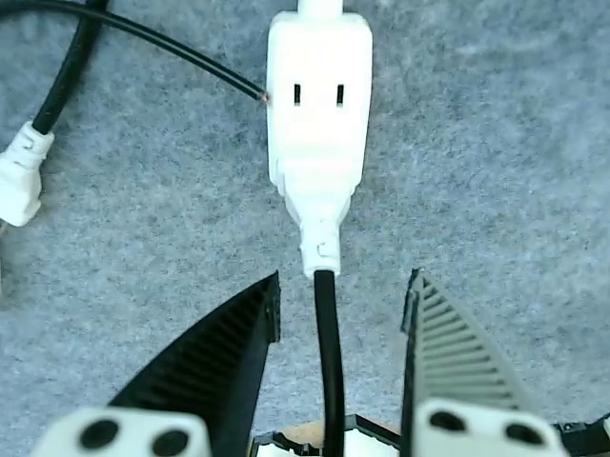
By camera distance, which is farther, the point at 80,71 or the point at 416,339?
the point at 80,71

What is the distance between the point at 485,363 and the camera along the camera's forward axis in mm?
90

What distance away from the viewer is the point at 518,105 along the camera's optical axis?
0.142 metres

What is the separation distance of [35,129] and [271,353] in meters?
0.145

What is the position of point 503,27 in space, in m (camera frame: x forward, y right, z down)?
(0.128, 0.059, -0.060)

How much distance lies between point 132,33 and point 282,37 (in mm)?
44

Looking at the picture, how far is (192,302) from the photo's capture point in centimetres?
20.0

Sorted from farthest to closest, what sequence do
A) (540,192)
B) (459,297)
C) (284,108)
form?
(459,297)
(540,192)
(284,108)

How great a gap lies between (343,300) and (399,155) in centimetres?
7.6

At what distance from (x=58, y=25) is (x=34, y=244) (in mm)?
94

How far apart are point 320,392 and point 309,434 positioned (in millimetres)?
46

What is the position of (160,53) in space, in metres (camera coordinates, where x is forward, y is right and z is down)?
(0.135, -0.045, -0.055)

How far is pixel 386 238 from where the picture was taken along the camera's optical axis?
0.176m

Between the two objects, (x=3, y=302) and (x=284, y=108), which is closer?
(x=284, y=108)

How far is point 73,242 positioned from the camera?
0.593ft

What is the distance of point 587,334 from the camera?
206 mm

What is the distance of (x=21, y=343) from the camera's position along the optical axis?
221 millimetres

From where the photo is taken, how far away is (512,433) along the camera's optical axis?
7.2 centimetres

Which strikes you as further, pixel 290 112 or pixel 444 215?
pixel 444 215

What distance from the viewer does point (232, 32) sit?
13.1 cm

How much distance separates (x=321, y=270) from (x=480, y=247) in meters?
0.088

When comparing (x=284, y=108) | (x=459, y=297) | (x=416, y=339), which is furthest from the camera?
(x=459, y=297)

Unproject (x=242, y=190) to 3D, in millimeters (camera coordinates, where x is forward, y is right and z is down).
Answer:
(164, -24, -14)
